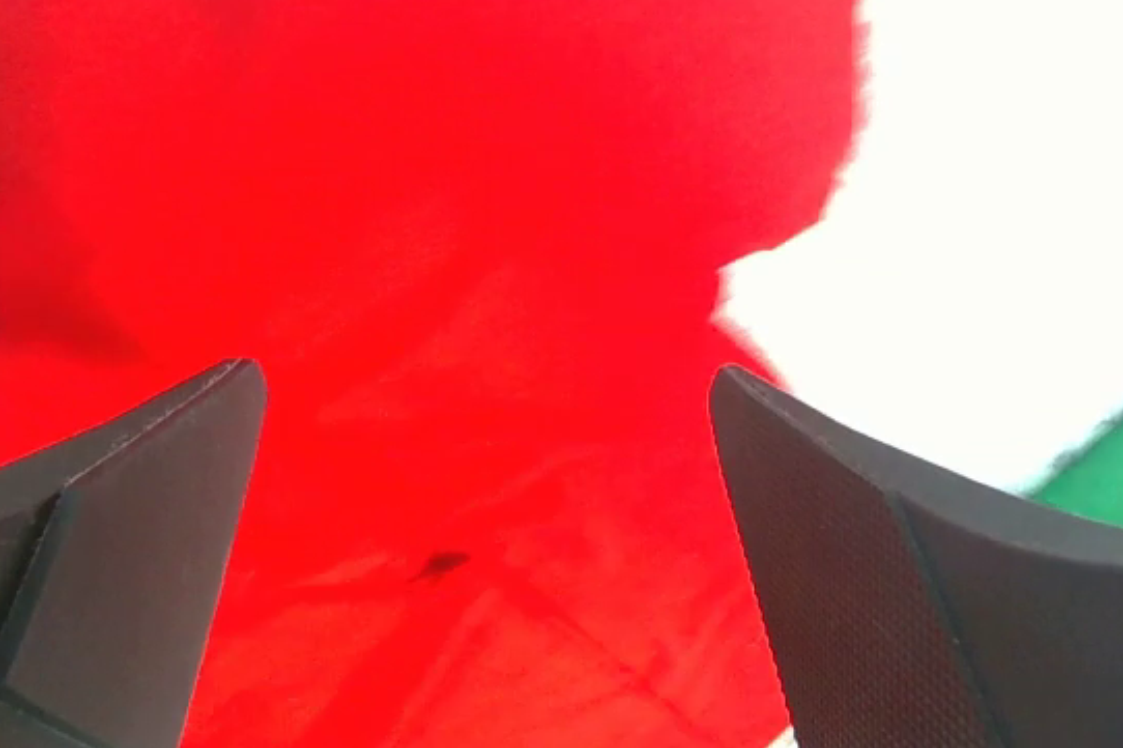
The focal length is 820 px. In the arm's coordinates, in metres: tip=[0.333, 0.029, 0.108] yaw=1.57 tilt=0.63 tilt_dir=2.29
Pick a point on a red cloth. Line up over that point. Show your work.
Red cloth: at (390, 90)
Spot straight below the gripper: (324, 213)
Gap right in the picture ~ 0.020 m
Gap up in the picture ~ 0.031 m
Picture right, in the arm's axes = (cos(yaw), sin(yaw)) = (cos(1.57), sin(1.57)) = (0.001, 1.000)
Picture up, in the arm's axes = (-sin(yaw), cos(yaw)) = (-1.000, 0.001)
Move = gap right * picture right + gap up * picture up = 0.020 * (0.001, 1.000) + 0.031 * (-1.000, 0.001) = (-0.031, 0.020) m
Target = tip + move = (0.333, 0.029) + (-0.031, 0.020) = (0.302, 0.049) m
Distance to move = sqrt((-0.031)**2 + 0.020**2) = 0.037 m
Lined up to begin with (within 0.02 m)? 0.037 >= 0.02, so no
